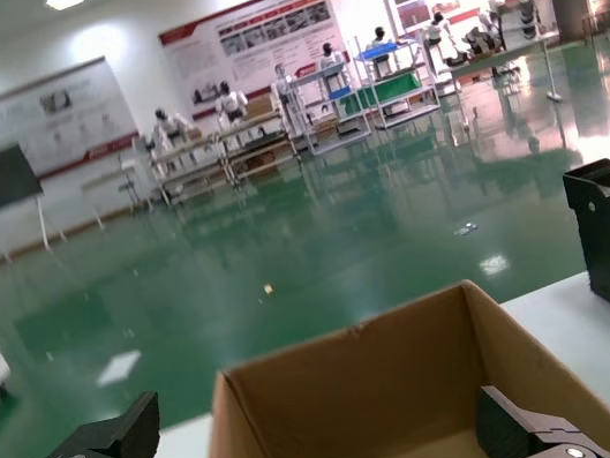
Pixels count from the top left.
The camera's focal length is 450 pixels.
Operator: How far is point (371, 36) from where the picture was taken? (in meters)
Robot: 6.8
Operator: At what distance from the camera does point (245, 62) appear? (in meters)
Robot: 6.6
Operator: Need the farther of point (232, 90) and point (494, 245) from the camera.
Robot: point (232, 90)
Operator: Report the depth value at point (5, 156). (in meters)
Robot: 6.1
